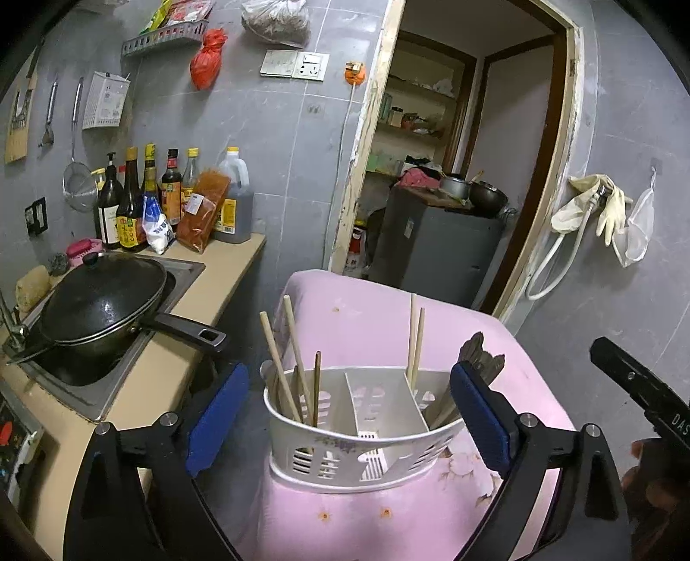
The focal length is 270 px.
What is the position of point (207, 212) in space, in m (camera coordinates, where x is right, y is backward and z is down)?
(-0.341, -0.565, -0.192)

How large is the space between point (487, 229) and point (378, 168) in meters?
1.007

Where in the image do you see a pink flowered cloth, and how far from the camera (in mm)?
[371,319], 474 mm

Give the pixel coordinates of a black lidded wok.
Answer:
(99, 307)

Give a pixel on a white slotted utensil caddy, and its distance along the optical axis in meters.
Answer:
[345,449], 0.168 meters

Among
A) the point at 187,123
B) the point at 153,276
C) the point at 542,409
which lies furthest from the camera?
the point at 187,123

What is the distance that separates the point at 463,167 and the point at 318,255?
149.7 centimetres

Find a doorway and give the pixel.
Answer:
[453,173]

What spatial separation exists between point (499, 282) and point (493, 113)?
1.205m

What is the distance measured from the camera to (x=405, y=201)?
1304mm

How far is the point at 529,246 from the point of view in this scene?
832mm

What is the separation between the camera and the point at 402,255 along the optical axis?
1304 mm

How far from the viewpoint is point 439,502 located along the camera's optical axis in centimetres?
21.1

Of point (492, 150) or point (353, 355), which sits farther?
point (492, 150)

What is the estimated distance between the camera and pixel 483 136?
140.0 centimetres

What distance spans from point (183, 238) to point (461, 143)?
194.2 cm

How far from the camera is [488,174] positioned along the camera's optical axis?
1.355 meters

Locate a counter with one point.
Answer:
[173, 371]

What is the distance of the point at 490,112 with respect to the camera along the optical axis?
1.282 m

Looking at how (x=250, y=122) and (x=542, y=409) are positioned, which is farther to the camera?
(x=250, y=122)

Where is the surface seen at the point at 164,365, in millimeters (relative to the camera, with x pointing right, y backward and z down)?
(-255, -296, 104)

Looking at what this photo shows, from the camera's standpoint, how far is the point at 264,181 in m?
0.669
